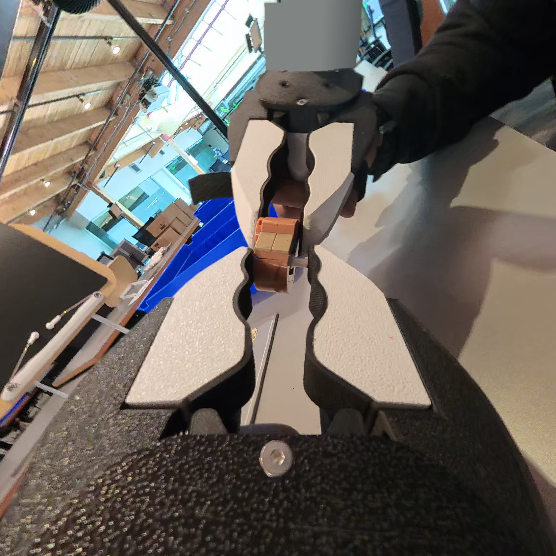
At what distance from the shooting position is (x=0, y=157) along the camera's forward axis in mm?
3938

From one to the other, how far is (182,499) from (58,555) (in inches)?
0.66

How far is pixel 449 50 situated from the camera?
268 mm

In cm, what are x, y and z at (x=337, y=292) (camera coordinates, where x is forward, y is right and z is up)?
(9.5, 2.1, -0.5)

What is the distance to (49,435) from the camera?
0.06 metres

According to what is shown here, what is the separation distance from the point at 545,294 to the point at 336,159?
0.15 metres

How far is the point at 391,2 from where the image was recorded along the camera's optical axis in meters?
0.80

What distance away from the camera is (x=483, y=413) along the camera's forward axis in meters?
0.06

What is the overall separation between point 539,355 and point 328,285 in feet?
0.44

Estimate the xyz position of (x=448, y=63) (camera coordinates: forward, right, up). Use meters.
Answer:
(0.265, 0.171, 0.214)

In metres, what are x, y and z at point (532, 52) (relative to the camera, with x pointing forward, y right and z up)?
(0.255, 0.246, 0.218)

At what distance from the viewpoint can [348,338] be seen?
7.8cm

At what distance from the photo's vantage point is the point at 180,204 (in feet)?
9.81

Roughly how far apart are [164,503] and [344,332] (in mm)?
56

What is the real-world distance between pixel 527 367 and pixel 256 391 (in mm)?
215

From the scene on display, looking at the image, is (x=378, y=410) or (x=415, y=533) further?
(x=378, y=410)

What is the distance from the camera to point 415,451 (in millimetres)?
51

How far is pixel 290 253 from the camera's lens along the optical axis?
12.7 cm

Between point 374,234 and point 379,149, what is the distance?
9.7 cm
